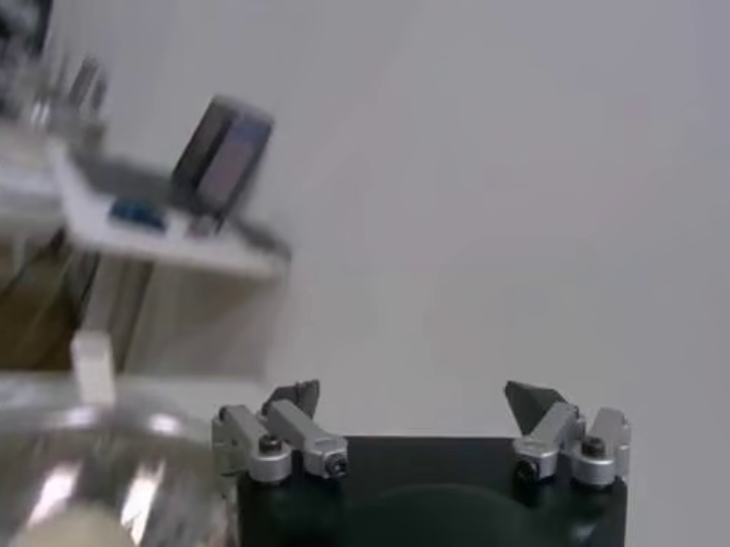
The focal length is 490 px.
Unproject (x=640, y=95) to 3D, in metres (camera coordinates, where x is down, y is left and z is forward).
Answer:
(-0.164, -0.254, 0.440)

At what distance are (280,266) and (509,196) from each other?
0.525 meters

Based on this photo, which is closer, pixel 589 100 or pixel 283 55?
pixel 589 100

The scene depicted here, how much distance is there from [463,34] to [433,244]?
10.84 inches

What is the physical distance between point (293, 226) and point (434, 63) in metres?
0.412

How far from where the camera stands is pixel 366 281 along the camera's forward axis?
775mm

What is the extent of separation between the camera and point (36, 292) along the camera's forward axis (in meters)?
1.849

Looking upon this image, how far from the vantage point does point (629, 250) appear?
0.451m

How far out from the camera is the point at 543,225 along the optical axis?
0.533 meters

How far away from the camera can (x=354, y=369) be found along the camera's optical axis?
78.3 centimetres

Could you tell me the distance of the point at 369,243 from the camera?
2.557ft

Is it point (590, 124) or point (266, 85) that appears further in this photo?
point (266, 85)

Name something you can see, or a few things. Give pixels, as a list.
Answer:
- steamer [89, 483]

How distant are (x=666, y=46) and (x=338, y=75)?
1.898 feet

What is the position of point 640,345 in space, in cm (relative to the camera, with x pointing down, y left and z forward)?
(6.6, -25.2, 43.4)

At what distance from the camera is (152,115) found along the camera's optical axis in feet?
4.593

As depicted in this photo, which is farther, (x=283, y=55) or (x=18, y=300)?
(x=18, y=300)

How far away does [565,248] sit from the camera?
1.665 feet
